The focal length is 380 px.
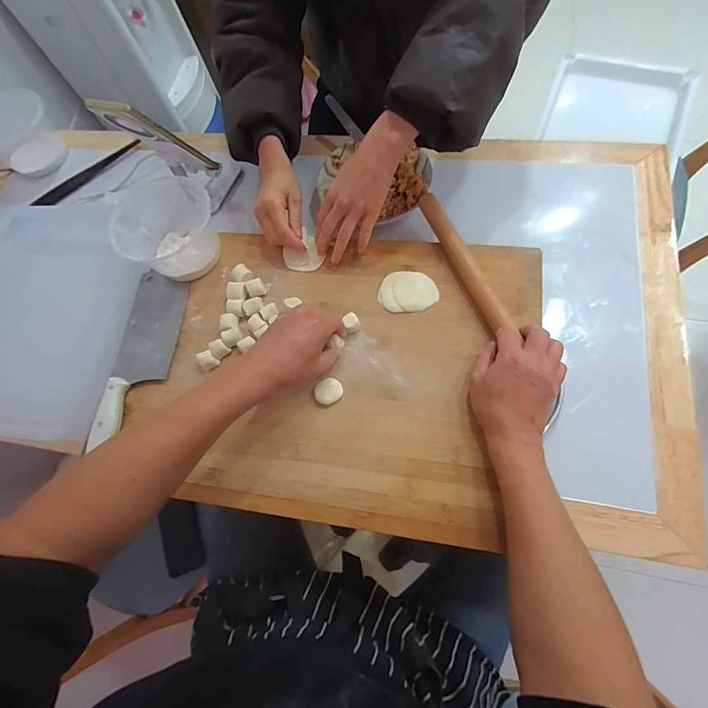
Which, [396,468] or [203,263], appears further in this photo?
[203,263]

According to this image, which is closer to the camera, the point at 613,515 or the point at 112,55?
the point at 613,515

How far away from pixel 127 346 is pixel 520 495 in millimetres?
533

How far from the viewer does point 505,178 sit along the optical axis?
1.968 feet

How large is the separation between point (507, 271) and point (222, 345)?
392 millimetres

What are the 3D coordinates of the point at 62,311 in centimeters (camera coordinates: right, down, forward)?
(-40.6, -5.7, 54.8)

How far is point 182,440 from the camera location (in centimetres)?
35.0

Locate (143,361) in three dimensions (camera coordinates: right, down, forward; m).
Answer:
(-0.283, 0.012, 0.524)

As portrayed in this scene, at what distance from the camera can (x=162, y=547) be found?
0.704m

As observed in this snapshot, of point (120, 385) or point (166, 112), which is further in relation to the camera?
point (166, 112)

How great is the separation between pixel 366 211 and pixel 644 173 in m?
0.428

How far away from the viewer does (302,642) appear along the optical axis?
42.7 cm

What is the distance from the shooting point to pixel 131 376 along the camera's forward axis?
1.690 feet

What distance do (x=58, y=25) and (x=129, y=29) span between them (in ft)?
0.537

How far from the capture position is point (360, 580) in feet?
1.811

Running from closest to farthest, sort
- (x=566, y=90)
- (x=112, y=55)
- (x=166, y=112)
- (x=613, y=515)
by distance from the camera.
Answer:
(x=613, y=515), (x=566, y=90), (x=112, y=55), (x=166, y=112)

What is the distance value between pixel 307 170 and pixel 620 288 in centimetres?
51.4

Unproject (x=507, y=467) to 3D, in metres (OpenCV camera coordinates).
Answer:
(0.156, 0.117, 0.377)

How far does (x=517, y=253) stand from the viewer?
51.5 cm

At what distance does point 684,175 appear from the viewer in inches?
36.97

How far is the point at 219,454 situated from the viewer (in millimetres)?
466

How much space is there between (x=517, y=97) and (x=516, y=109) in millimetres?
75

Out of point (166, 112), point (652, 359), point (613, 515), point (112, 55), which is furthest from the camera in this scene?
point (166, 112)
